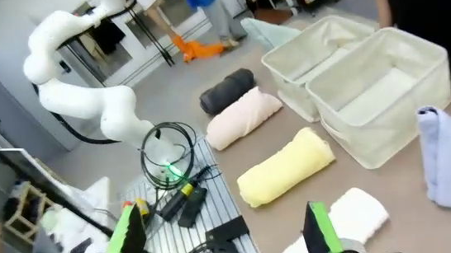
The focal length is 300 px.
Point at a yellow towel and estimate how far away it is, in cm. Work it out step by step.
Location: (307, 154)
Edges: (244, 200), (323, 140)
Apparent span = √((323 - 244)² + (200 - 140)²) = 99 px
Real span ≈ 21.8 cm
Distance from the camera = focal length × real span / apparent span = 300 × 21.8 / 99 = 66.1 cm
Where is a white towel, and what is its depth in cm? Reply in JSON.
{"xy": [357, 214], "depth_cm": 46.3}
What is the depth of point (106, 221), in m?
1.104
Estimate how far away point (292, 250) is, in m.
0.498
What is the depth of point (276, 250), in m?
0.575
